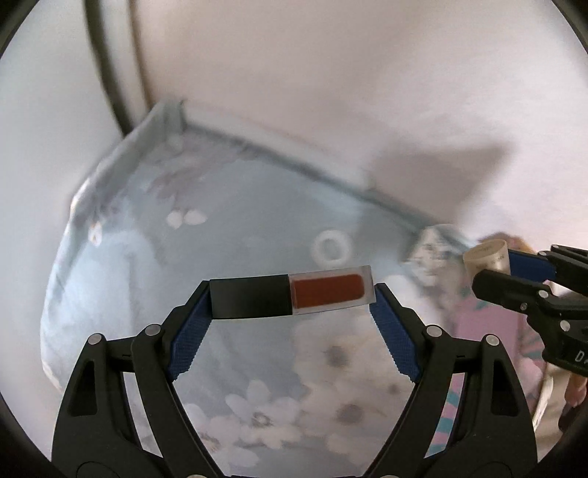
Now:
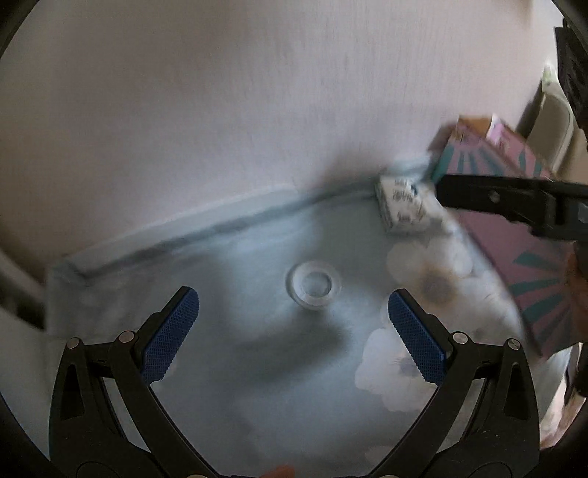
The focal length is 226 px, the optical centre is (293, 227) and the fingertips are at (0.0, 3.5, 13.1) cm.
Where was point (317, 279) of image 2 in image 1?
[335, 247]
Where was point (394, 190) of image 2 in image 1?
[430, 242]
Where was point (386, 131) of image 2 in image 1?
[458, 199]
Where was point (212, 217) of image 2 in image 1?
[304, 156]
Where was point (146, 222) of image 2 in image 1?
[258, 123]
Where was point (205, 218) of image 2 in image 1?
[300, 153]
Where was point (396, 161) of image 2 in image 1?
[449, 225]
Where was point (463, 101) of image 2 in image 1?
[529, 228]
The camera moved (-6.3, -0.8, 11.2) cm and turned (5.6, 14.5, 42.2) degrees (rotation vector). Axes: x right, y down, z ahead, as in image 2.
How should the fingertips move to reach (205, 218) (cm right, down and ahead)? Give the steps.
Same point in image 1: (300, 153)
Lens distortion: too large to triangulate
Depth by eye: about 18.2 cm
Right of the camera: about -7.5 cm
Down from the camera: about -0.8 cm
Offset = (right, down, depth) - fingertips = (-7.5, -0.8, 18.2) - (0.0, 3.5, 13.1) = (-7.5, -4.3, 5.1) cm
If I closed now, would that point be between the fingertips? no
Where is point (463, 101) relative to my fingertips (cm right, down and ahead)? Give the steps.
Same point in image 1: (529, 228)
Lens distortion: too large to triangulate
Depth by eye: about 16.5 cm
Right of the camera: about 18.7 cm
Down from the camera: about -13.8 cm
Offset = (right, down, depth) - fingertips = (18.7, -13.8, 16.5) - (0.0, 3.5, 13.1) = (18.7, -17.3, 3.4) cm
If I closed now, would that point be between the fingertips? no
